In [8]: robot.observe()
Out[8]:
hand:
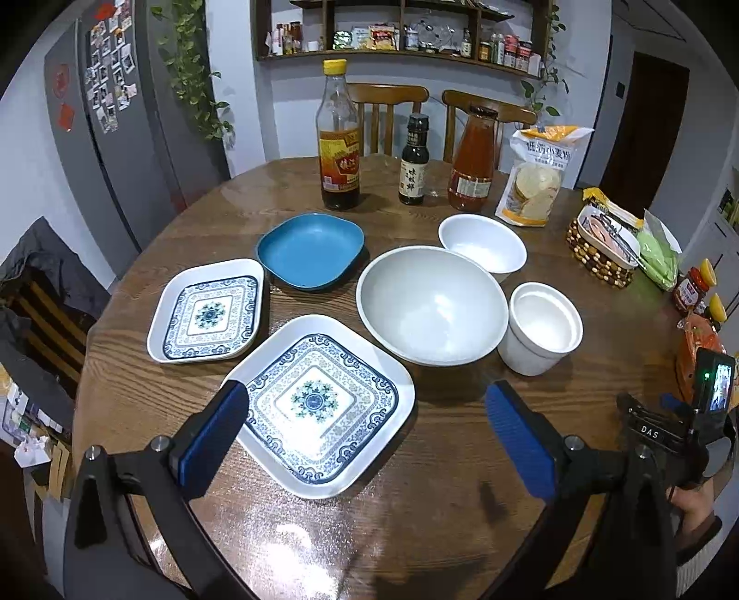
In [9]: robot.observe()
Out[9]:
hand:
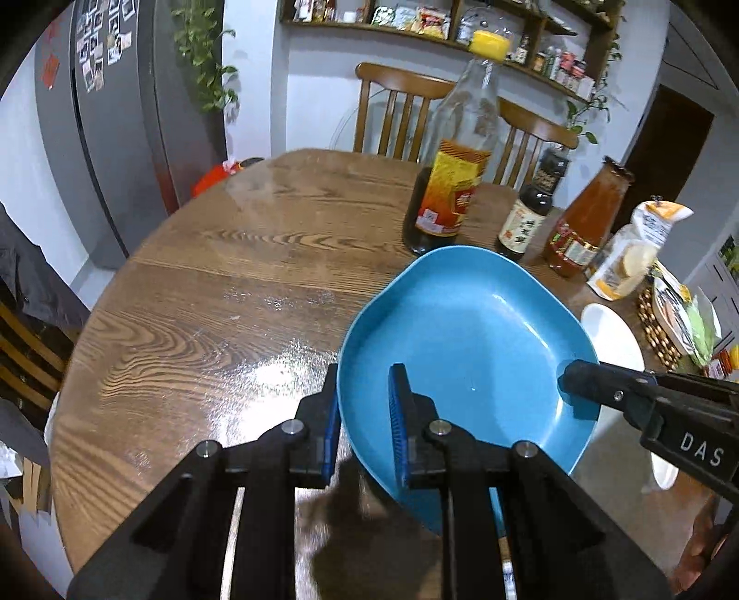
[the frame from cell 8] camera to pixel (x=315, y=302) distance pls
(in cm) I'd estimate 31.3 centimetres.
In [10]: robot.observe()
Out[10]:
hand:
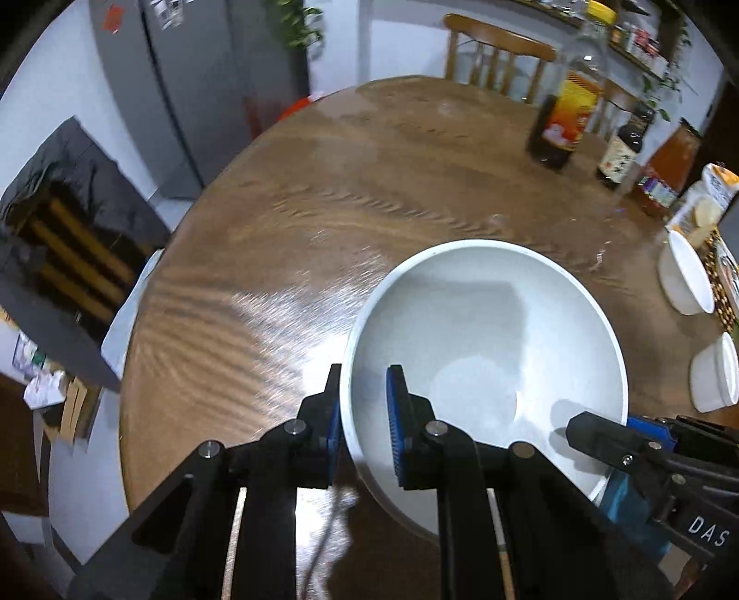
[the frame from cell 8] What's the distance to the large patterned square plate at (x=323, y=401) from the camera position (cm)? It's about 23.4 centimetres away.
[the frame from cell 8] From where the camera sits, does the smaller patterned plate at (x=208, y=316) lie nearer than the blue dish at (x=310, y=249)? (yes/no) yes
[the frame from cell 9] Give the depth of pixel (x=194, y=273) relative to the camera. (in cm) Estimated at 24.8 centimetres.
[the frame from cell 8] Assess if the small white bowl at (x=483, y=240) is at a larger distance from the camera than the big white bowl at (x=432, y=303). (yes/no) yes
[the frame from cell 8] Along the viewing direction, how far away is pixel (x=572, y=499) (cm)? The depth is 4.3 centimetres.
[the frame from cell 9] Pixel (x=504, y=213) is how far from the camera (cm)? Somewhere near 41.1 centimetres.
